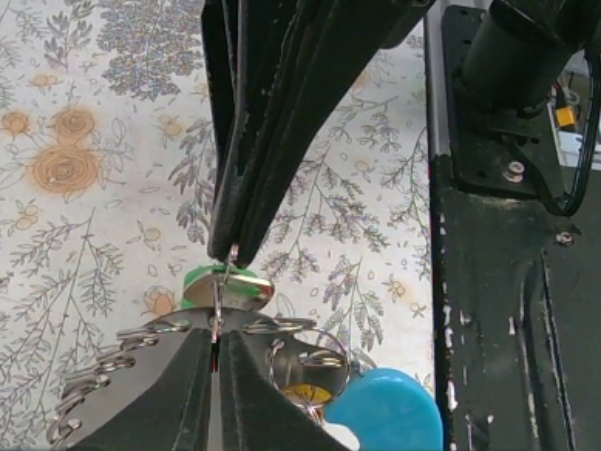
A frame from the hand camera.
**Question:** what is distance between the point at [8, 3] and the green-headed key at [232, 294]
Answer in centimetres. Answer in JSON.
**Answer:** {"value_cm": 41.6}

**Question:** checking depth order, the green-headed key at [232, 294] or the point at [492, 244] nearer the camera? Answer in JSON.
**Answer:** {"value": "green-headed key at [232, 294]"}

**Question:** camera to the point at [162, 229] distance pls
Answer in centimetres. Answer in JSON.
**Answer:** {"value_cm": 35.3}

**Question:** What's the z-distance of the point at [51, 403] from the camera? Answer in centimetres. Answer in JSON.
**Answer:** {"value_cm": 27.8}

